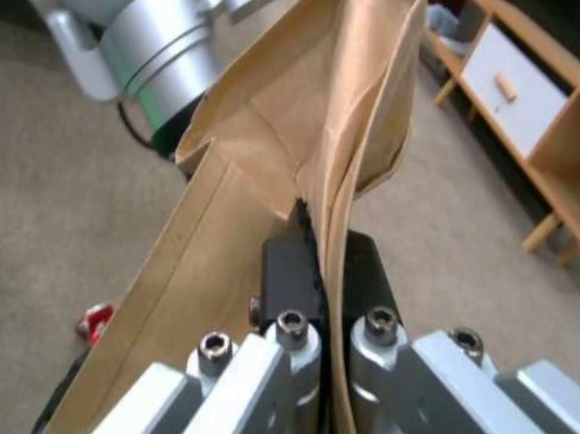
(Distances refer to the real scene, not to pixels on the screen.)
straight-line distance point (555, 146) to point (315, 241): 150.7 centimetres
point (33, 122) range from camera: 75.6 centimetres
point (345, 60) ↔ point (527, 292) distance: 126.0 centimetres
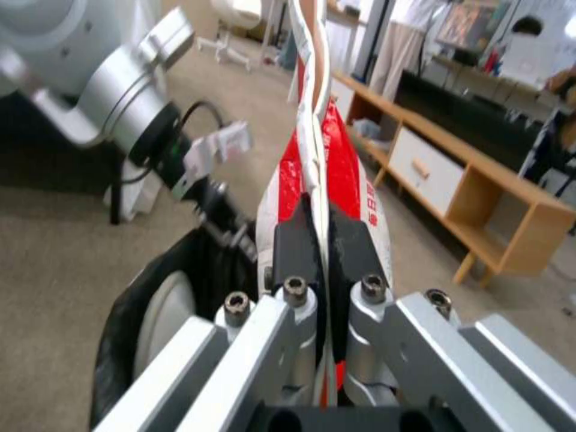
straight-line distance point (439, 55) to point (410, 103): 145.3 centimetres
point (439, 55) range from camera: 302.4 centimetres
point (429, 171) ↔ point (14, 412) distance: 158.0 centimetres
